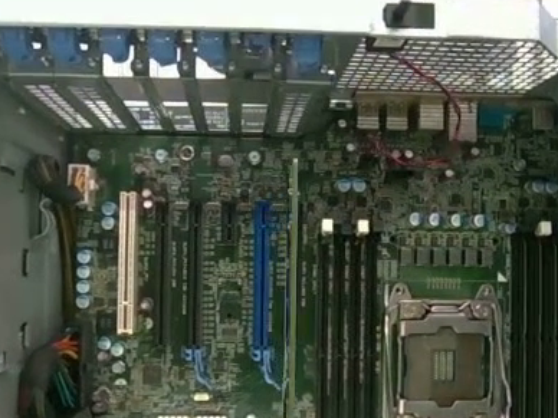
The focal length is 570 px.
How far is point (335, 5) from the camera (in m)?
0.209
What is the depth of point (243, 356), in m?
0.354
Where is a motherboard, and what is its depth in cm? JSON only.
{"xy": [354, 288], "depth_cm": 35.6}
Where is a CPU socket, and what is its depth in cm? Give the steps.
Location: (443, 378)
Opposite edges: (383, 364), (504, 364)
Span in pixels = 504 − 383 = 121 px
Actual span ≈ 7.9 cm
Depth = focal length × actual span ÷ span in pixels = 570 × 7.9 ÷ 121 = 37.2 cm
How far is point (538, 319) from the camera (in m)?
0.358
